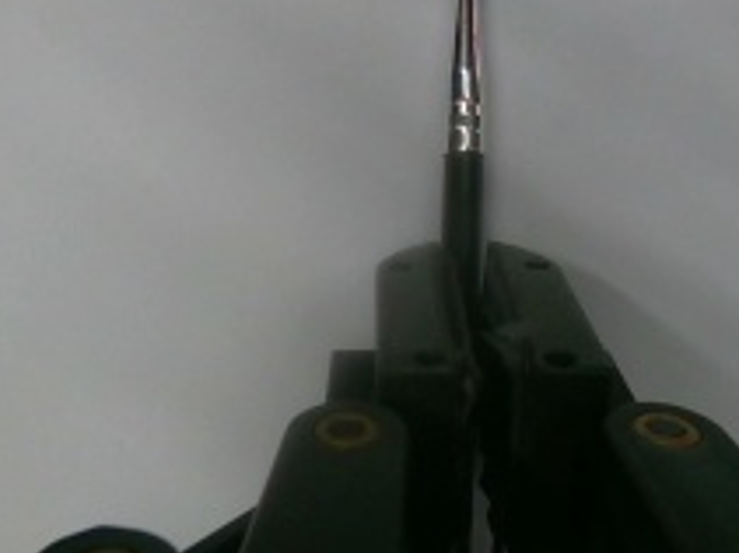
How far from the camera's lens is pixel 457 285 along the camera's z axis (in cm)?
9.0

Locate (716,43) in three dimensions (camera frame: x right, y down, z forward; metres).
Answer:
(0.054, -0.036, 0.117)

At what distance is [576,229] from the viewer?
114 millimetres

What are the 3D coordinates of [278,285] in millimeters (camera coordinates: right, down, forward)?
(-14, 1, 115)

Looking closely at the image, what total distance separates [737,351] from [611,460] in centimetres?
5.2

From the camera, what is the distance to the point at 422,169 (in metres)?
0.117

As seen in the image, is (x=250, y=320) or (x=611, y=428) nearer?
(x=611, y=428)

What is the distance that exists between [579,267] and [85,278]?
7.5cm

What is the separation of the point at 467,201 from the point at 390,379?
0.042 m

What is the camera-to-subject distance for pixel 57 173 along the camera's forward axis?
120 mm

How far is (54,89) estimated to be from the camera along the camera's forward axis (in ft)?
0.403

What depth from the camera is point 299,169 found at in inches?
4.64

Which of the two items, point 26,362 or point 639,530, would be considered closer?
point 639,530

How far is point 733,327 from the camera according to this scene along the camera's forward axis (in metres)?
0.110

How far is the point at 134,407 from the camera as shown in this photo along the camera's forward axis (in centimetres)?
11.3

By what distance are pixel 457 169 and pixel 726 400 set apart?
51mm

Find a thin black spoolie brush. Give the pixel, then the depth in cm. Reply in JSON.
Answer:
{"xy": [467, 29], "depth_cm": 11.9}
